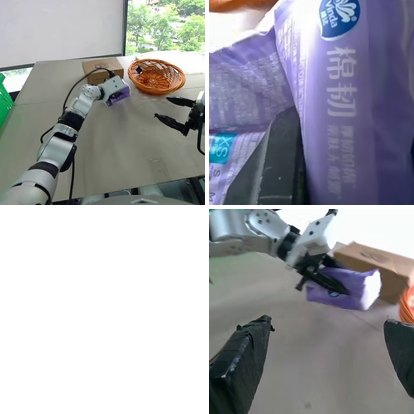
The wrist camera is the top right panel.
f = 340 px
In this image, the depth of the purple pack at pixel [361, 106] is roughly 7 cm.
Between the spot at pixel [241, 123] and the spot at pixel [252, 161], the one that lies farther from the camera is the spot at pixel [241, 123].
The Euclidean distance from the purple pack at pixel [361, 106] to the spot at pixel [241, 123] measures 7 cm.
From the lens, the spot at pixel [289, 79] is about 9 cm away.
